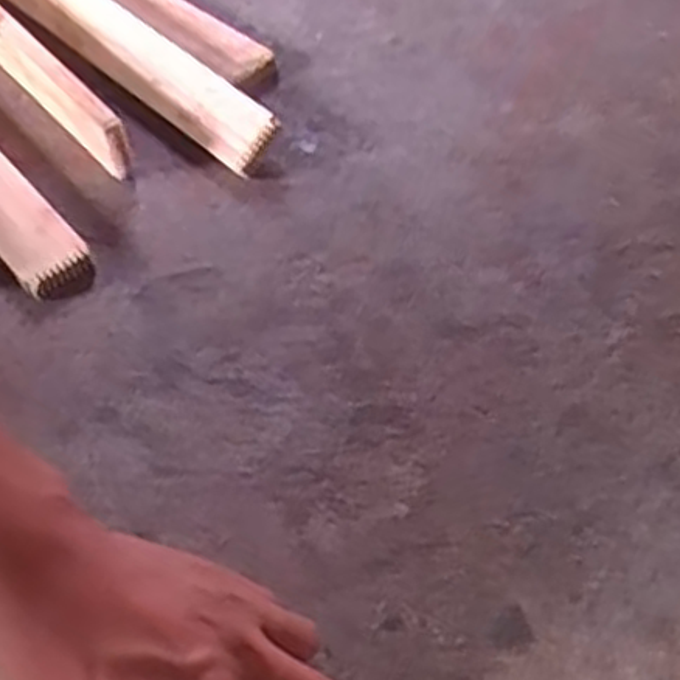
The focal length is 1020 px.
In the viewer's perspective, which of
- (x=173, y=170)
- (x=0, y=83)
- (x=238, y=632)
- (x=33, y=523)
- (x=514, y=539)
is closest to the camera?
(x=33, y=523)

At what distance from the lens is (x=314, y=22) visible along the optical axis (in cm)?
77.8

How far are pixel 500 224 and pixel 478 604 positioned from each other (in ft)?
0.84

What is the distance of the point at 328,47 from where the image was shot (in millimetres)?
760

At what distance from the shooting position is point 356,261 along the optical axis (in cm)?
62.0

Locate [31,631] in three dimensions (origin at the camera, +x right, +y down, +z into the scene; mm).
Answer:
(-108, 103, 362)

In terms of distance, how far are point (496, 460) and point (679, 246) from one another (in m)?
0.20

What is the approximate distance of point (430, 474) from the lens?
52.9 centimetres

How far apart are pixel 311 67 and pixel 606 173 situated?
22.5 centimetres

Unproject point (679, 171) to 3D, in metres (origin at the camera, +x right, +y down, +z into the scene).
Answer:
(0.221, -0.109, 0.656)

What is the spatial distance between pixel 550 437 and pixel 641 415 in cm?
5.3

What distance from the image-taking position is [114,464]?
0.54 m

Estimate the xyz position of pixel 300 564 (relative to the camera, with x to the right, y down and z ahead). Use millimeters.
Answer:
(-19, 111, 499)

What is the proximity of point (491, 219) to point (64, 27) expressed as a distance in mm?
346

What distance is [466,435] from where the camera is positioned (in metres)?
0.55

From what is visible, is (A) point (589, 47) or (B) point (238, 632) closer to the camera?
(B) point (238, 632)

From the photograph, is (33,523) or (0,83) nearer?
(33,523)

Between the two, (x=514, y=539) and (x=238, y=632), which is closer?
(x=238, y=632)

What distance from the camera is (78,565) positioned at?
37.3 cm

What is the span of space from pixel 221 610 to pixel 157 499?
0.428 feet

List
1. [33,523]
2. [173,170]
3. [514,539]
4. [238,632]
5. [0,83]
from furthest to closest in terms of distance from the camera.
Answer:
[0,83]
[173,170]
[514,539]
[238,632]
[33,523]

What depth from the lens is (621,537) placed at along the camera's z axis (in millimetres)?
499

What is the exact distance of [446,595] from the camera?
486 millimetres
